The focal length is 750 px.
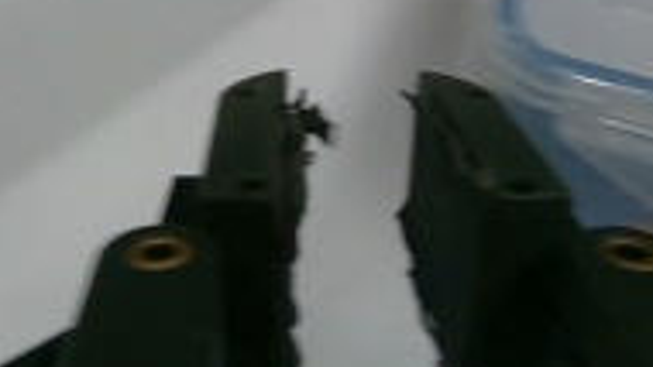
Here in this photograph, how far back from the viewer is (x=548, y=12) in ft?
0.601

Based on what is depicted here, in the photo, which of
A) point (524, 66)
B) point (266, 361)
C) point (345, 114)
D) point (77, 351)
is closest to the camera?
point (77, 351)

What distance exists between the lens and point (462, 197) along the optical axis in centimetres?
8.5

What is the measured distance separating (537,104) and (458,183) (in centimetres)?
9.9

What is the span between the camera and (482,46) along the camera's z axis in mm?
186

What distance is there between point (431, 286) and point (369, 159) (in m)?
0.140

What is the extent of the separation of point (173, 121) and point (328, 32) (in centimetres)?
6.8

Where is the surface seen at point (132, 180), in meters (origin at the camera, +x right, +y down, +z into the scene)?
(-0.058, -0.001, 0.220)

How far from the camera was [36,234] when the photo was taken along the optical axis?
0.674 feet

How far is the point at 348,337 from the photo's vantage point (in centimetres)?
20.1

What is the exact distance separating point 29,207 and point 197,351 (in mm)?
166

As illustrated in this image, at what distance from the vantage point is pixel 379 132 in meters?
0.242

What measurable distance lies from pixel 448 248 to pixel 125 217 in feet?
0.466

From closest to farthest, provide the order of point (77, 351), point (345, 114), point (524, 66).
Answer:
point (77, 351) → point (524, 66) → point (345, 114)

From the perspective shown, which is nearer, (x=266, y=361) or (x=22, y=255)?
(x=266, y=361)

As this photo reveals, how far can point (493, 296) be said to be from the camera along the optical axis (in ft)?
0.271

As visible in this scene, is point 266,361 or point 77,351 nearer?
point 77,351

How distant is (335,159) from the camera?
0.233 meters

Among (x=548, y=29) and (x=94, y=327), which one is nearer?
(x=94, y=327)

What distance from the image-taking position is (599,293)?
0.071 meters

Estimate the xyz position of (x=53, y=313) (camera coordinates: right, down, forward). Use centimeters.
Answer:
(-7.1, 3.4, 19.4)

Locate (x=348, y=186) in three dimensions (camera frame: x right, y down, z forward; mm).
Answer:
(6, 1, 228)

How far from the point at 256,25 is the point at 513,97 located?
114mm
